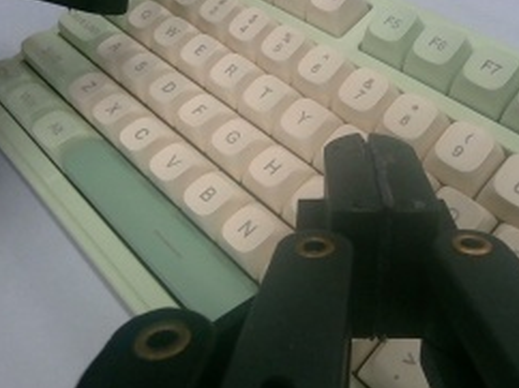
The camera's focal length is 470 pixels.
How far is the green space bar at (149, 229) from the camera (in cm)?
14.1
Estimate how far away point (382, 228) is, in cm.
7.6
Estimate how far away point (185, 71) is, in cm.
17.9
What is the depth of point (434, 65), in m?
0.149
